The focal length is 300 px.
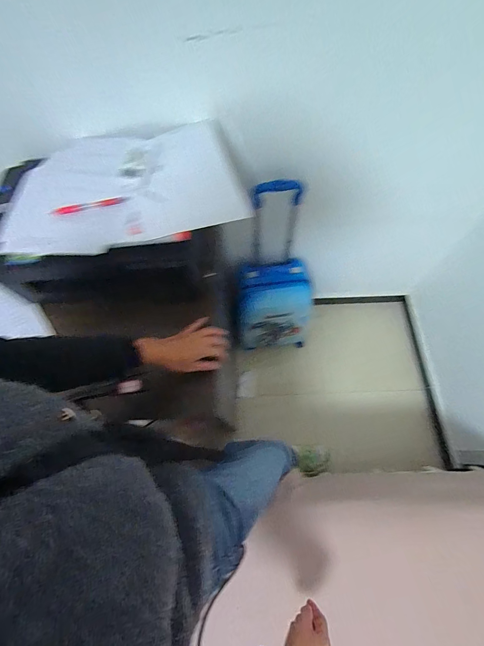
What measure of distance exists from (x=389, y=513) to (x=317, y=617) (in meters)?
0.263

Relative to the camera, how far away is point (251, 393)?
1.318 metres

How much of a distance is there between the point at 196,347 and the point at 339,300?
97.8cm

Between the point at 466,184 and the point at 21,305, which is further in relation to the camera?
the point at 466,184

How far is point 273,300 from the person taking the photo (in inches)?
40.97

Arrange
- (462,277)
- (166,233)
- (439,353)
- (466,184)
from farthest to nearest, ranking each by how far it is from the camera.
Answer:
(439,353)
(462,277)
(466,184)
(166,233)

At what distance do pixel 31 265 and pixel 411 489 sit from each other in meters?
0.976

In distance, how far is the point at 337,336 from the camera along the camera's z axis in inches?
55.11

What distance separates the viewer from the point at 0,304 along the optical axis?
69.0cm

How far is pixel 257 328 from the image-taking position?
3.710ft

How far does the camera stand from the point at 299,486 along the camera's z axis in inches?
30.86

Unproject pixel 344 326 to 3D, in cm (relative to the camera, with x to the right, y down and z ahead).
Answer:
(48.2, 1.6, 141.0)

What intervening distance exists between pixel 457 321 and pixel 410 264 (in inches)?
10.91

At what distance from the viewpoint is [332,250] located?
3.834 feet

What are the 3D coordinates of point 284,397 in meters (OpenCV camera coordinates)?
(0.186, 0.327, 1.316)

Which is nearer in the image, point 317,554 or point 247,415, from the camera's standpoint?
point 317,554

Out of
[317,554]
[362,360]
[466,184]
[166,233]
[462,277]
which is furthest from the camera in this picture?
[362,360]

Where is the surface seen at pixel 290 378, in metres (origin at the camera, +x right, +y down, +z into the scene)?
(0.217, 0.249, 1.349)

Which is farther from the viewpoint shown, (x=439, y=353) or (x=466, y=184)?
(x=439, y=353)

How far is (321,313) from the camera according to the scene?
1.437 m

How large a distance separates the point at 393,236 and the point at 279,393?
30.43 inches

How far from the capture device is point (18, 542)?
0.160m

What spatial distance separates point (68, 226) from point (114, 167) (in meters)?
0.151
